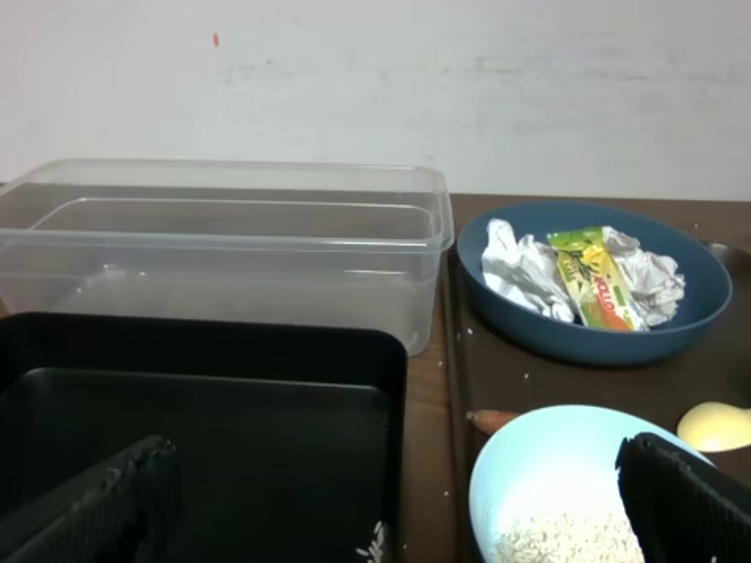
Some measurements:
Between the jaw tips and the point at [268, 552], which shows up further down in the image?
the point at [268, 552]
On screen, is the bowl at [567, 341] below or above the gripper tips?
above
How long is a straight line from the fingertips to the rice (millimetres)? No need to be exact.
185 millimetres
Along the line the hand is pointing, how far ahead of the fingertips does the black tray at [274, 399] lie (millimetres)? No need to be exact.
188 millimetres
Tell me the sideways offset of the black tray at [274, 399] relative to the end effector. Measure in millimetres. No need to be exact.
left by 79 millimetres
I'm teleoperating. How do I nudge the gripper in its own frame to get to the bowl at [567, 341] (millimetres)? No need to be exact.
right by 114 millimetres, down by 114 millimetres and forward by 218 millimetres
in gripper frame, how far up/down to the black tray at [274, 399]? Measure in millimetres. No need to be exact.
down by 138 millimetres
